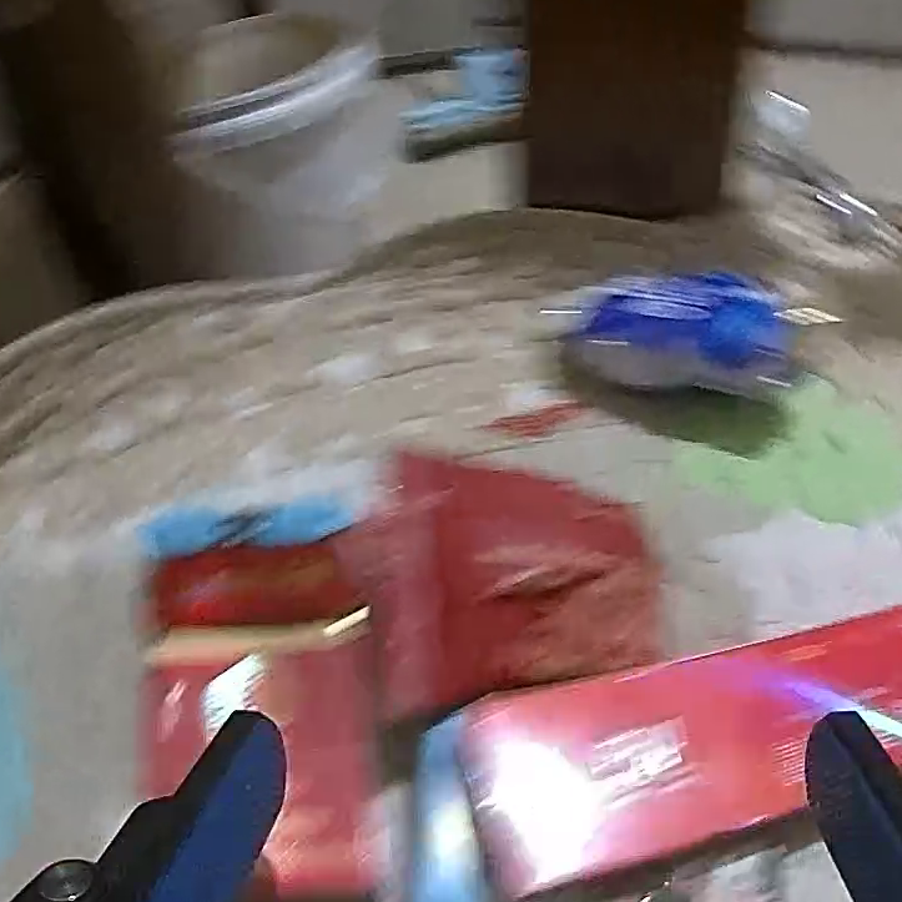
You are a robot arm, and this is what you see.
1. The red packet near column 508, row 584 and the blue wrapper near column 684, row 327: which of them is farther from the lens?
The blue wrapper.
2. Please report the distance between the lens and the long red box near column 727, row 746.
About 15.1 centimeters.
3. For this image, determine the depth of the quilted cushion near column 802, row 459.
About 25.2 centimeters.
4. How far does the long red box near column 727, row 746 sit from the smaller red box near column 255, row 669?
About 11.2 centimeters.
